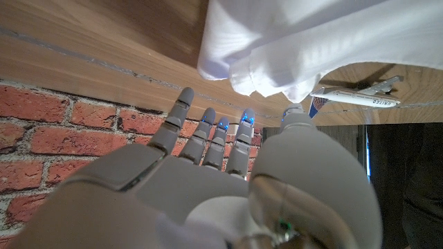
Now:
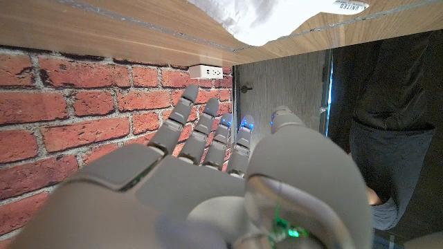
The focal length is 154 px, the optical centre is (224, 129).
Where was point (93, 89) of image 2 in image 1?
[148, 135]
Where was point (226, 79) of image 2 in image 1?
[256, 138]
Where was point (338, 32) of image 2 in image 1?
[372, 113]
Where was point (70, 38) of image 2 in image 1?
[149, 100]
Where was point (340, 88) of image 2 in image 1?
[380, 161]
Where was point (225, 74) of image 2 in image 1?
[255, 133]
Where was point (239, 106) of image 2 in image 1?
hidden
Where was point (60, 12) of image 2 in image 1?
[154, 88]
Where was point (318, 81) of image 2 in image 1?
[352, 150]
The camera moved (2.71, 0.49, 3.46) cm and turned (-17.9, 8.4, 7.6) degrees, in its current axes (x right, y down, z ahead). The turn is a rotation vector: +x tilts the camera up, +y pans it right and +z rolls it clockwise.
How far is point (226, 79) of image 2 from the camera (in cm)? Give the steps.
In image 1: (256, 138)
Lens distortion: small
With the camera's turn undone = (256, 138) rotated by (17.9, -8.4, -7.6) degrees = (231, 86)
Disparity in y = 86 - 79 = 7 px, too small to triangulate
Estimated depth ≈ 85.3 cm
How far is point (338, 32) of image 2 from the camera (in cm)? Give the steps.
In image 1: (372, 113)
Lens distortion: small, but non-square pixels can throw off triangulation
Estimated depth ≈ 32.4 cm
